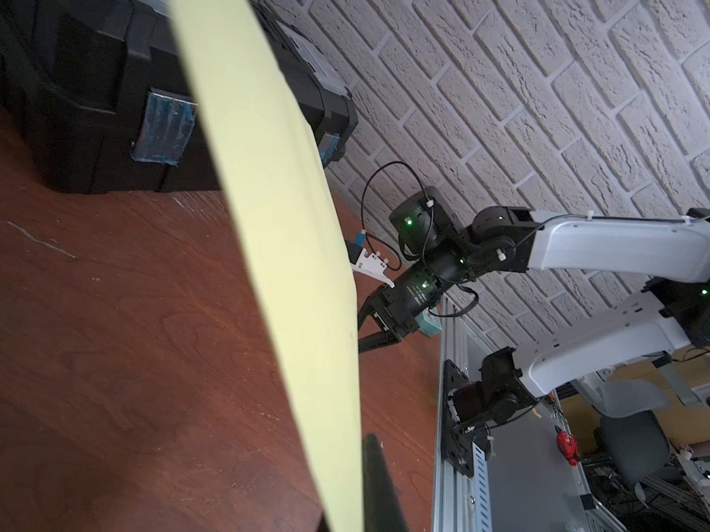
Q1. What is the depth value of point (574, 506)?
A1. about 636 millimeters

Q2. Give me the depth of point (89, 138).
A2. about 264 millimeters

Q3. Which one's further back, point (471, 197) or point (479, 75)?
A3. point (471, 197)

